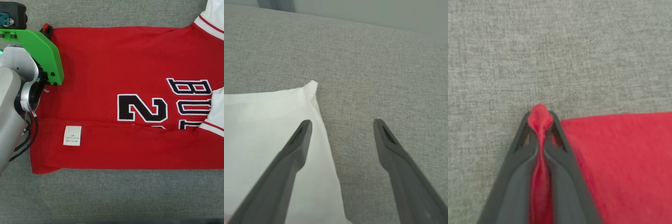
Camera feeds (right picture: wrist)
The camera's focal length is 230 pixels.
camera-to-surface at (487,53) distance:
3.7 inches.
the surface at (554,125) z distance from camera:
3.5 inches.
the surface at (542,2) z-depth:
4.2 inches.
depth of the surface at (666,119):
4.1 inches.
distance camera to the surface at (528,13):
4.1 inches.
